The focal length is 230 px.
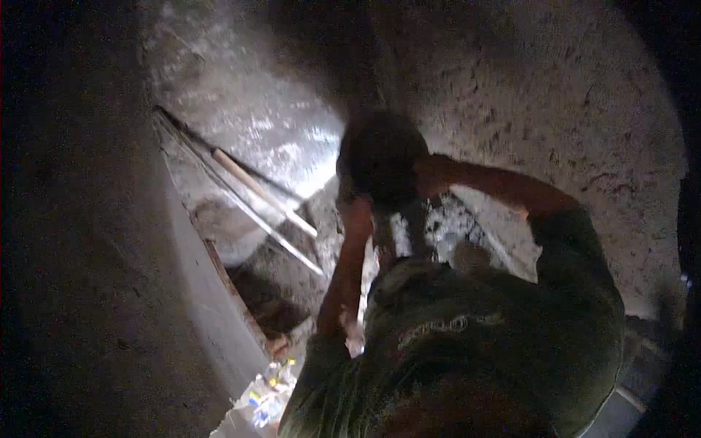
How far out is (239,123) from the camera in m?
0.74

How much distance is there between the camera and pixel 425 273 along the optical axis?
20.47 inches

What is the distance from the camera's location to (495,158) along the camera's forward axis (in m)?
0.64

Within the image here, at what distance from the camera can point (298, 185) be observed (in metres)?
1.42

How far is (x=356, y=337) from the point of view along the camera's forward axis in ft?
1.41

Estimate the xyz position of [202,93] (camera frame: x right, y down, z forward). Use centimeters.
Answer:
(-48.3, -44.0, 51.3)

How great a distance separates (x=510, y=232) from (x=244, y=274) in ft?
6.53

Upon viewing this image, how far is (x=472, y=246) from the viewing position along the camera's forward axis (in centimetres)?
134.2

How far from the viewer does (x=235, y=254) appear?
5.010 ft

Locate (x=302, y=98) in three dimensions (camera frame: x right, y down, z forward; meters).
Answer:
(-0.212, -0.563, 0.844)

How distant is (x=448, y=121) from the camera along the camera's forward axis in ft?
2.39

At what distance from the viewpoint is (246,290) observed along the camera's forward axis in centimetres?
180.0

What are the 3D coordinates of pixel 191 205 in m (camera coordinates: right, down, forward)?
(-0.773, -0.110, 0.889)

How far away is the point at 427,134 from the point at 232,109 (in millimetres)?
883
